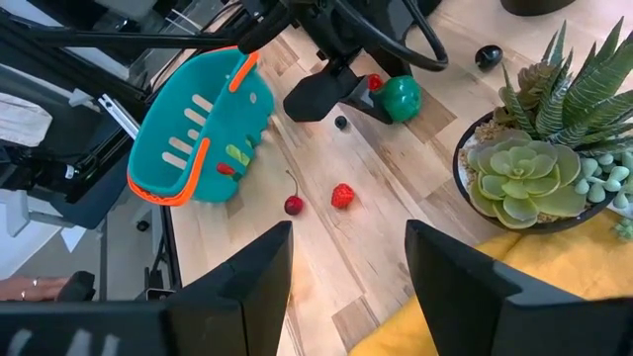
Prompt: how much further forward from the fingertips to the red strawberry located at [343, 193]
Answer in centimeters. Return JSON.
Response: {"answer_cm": 22.3}

